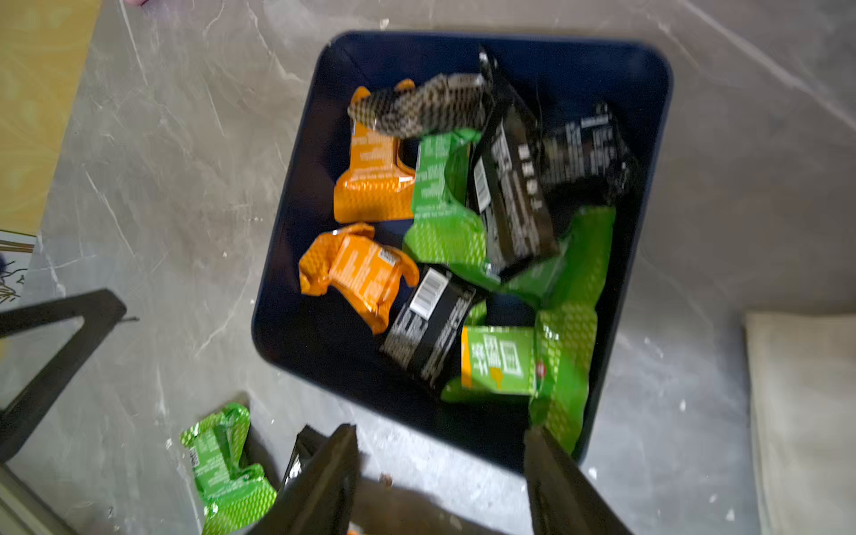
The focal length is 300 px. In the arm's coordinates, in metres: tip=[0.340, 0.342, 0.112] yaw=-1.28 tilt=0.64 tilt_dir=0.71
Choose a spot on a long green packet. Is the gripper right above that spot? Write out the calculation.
Long green packet: at (572, 333)
Where the gripper would land: (477, 383)
Offset right in the picture ~ 0.050 m
Offset up in the picture ~ 0.027 m
Picture right, in the arm's axes = (cos(yaw), sin(yaw)) = (cos(-1.28), sin(-1.28)) = (0.287, -0.958)
Picture up, in the arm's axes = (-sin(yaw), cos(yaw)) = (0.958, 0.287)
Move = offset right * picture right + offset up * picture up = 0.050 * (0.287, -0.958) + 0.027 * (0.958, 0.287) = (0.040, -0.040) m
Target = tip + move = (0.340, 0.342) + (0.040, -0.040) = (0.380, 0.302) m
Distance to move = sqrt(0.040**2 + (-0.040)**2) = 0.057 m
Lined up (within 0.02 m)? 0.057 >= 0.02, so no
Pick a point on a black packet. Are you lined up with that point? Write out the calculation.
Black packet: at (430, 328)
Where the gripper would land: (477, 383)
Offset right in the picture ~ -0.031 m
Offset up in the picture ~ 0.026 m
Picture right, in the arm's axes = (cos(yaw), sin(yaw)) = (cos(-1.28), sin(-1.28)) = (0.287, -0.958)
Picture up, in the arm's axes = (-sin(yaw), cos(yaw)) = (0.958, 0.287)
Move = offset right * picture right + offset up * picture up = -0.031 * (0.287, -0.958) + 0.026 * (0.958, 0.287) = (0.016, 0.037) m
Target = tip + move = (0.340, 0.342) + (0.016, 0.037) = (0.356, 0.379) m
Distance to move = sqrt(0.016**2 + 0.037**2) = 0.040 m
Lined up (within 0.02 m)? 0.040 >= 0.02, so no
